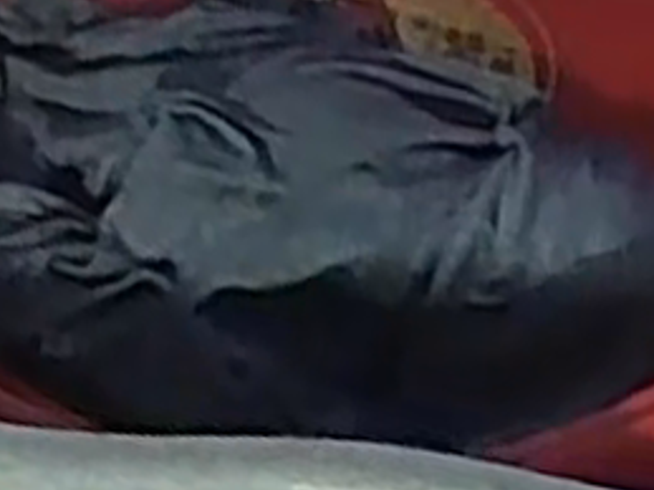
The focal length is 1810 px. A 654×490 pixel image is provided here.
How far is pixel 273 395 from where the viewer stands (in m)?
0.714

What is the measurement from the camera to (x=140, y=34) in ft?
2.697

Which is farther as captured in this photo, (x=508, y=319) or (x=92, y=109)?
(x=92, y=109)

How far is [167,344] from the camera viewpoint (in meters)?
0.714

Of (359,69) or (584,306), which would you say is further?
(359,69)

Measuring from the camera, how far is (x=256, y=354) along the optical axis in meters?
0.712

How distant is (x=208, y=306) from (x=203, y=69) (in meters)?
0.111

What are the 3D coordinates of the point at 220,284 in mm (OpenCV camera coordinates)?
(-42, 16, 719)

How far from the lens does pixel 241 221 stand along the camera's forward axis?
0.735 metres

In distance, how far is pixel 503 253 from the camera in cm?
71.6

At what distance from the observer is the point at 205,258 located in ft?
2.424

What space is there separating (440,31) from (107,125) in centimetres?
17.0

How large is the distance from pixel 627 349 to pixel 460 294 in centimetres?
6.8

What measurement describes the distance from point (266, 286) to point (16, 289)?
0.330 ft

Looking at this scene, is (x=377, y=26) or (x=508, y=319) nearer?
(x=508, y=319)

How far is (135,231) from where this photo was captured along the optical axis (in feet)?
2.440

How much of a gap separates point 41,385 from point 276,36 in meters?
0.184

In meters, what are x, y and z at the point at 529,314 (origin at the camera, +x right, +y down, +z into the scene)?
(0.079, 0.027, 0.711)

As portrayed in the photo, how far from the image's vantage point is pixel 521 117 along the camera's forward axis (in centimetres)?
79.0

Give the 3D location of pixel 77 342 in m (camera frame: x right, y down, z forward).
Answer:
(-0.100, 0.039, 0.720)

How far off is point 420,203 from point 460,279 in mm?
39
